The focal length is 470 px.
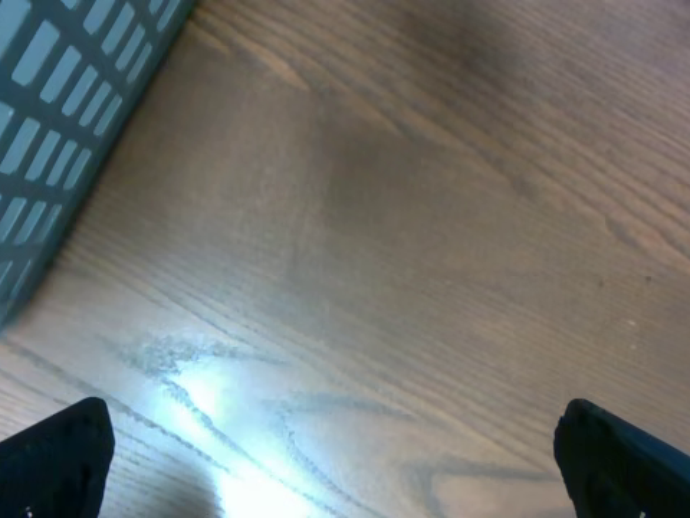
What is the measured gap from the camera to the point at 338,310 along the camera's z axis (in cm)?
33.7

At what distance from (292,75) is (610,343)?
1.014ft

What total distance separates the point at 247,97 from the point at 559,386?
0.313m

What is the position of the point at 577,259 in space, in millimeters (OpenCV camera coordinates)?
(174, 1, 354)

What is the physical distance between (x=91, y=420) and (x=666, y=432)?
41.1 centimetres

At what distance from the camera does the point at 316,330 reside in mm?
336

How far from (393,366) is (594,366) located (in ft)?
0.504

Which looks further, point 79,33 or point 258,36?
point 258,36

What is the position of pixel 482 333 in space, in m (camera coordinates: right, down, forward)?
(0.101, 0.055, 0.347)

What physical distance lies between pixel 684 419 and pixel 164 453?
39.0cm

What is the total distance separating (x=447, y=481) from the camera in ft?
1.126

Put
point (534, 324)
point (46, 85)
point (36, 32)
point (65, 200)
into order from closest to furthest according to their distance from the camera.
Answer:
point (36, 32), point (46, 85), point (65, 200), point (534, 324)

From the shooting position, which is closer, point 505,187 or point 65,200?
point 65,200

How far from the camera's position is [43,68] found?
19.0 cm

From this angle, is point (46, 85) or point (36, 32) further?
point (46, 85)

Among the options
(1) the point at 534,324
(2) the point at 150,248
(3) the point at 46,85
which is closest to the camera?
(3) the point at 46,85

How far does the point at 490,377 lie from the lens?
0.347 metres

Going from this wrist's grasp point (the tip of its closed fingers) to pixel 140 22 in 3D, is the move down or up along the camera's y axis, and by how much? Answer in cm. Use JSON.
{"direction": "up", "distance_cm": 16.2}

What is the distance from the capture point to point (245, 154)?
33.3 cm

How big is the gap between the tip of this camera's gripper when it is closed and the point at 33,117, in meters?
0.197

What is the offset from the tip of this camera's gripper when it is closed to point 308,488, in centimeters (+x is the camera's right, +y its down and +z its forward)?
(-2.3, 13.1, 23.9)

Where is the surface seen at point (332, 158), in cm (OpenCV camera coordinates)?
(-0.9, -7.2, 33.8)

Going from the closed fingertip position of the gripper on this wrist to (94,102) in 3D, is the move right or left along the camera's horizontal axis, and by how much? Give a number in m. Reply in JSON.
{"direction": "left", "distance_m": 0.131}

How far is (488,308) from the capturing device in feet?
1.140

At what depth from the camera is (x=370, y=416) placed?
13.33 inches

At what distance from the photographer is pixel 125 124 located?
0.325 metres

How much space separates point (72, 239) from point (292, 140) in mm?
170
